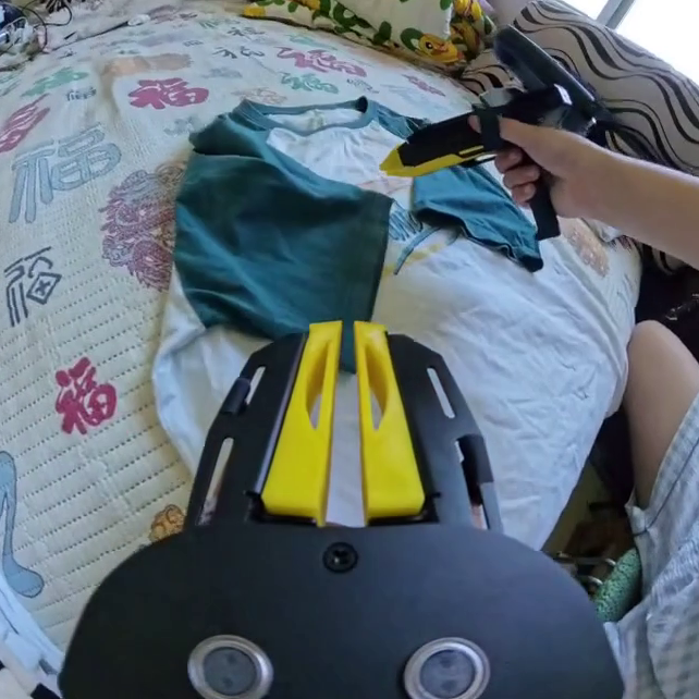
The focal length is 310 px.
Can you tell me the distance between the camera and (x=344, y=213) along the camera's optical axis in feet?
0.953

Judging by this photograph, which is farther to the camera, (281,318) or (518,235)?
(518,235)

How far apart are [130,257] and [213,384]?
14.6 cm

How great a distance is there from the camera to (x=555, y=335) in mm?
348

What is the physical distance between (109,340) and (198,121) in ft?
1.134

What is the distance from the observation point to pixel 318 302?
261 mm

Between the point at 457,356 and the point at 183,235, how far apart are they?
285 mm

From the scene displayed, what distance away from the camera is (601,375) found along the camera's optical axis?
0.369 metres

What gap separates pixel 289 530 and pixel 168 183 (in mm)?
357

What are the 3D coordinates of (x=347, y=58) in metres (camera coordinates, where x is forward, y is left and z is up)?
(0.621, 0.003, 0.825)

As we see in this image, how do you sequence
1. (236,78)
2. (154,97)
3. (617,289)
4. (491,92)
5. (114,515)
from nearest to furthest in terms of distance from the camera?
(114,515)
(154,97)
(236,78)
(617,289)
(491,92)

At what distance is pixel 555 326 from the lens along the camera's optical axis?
35.7 centimetres

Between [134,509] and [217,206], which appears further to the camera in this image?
[217,206]

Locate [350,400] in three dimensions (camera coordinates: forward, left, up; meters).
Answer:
(0.244, -0.001, -0.041)

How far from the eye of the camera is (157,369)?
20.1cm

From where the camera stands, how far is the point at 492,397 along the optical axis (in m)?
0.282

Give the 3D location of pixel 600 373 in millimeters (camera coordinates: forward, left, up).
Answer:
(367, -373, -46)

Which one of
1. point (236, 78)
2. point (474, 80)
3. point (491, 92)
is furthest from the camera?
point (474, 80)

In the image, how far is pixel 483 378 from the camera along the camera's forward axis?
28.9 centimetres

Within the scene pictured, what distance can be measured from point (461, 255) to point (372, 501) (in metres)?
0.353

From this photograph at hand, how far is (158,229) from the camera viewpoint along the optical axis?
0.801ft

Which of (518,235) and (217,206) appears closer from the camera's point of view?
(217,206)

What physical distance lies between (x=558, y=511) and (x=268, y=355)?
0.335 m
